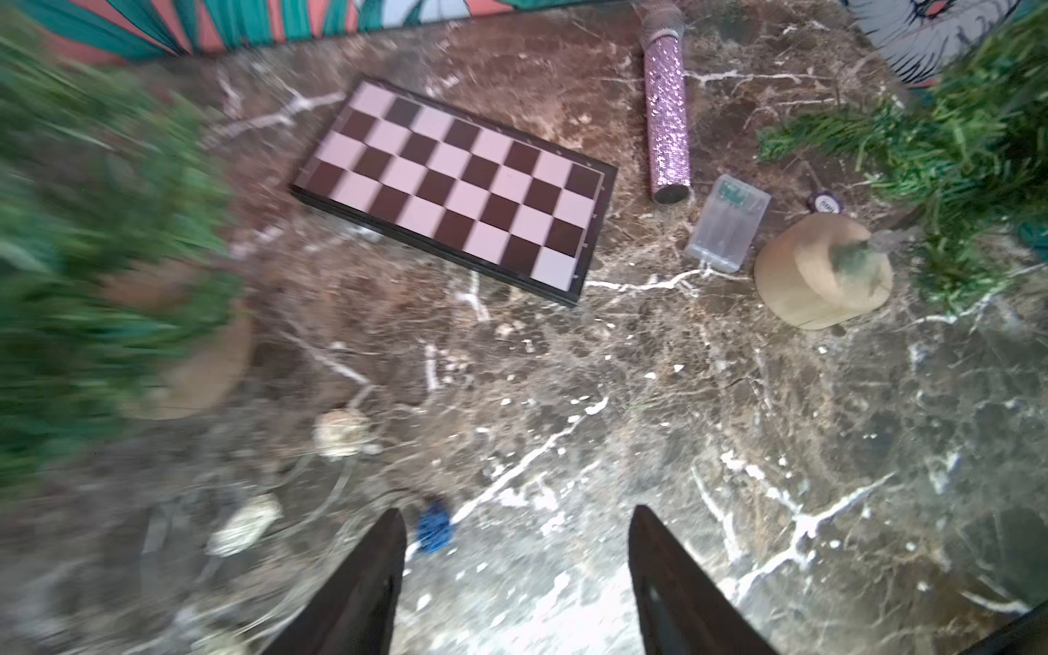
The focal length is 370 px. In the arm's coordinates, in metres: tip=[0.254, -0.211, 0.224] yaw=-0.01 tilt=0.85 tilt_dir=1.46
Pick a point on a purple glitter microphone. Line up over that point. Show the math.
Purple glitter microphone: at (664, 192)
Spot straight below the gripper: (485, 490)
Error right in the image ~ 0.174 m
Error up in the image ~ 0.261 m
Image right, in the arm's axes = (cos(yaw), sin(yaw)) = (cos(-0.01), sin(-0.01)) = (1.000, -0.010)
Image up, in the arm's axes = (-sin(yaw), cos(yaw)) = (0.010, 1.000)
Move = error right * image right + error up * image up = 0.174 * (1.000, -0.010) + 0.261 * (0.010, 1.000) = (0.177, 0.259) m
Target = tip + move = (0.254, -0.211) + (0.177, 0.259) = (0.431, 0.048) m
Length of the move = sqrt(0.177**2 + 0.259**2) = 0.314 m
Already lined up (within 0.02 m)? 0.314 >= 0.02, so no
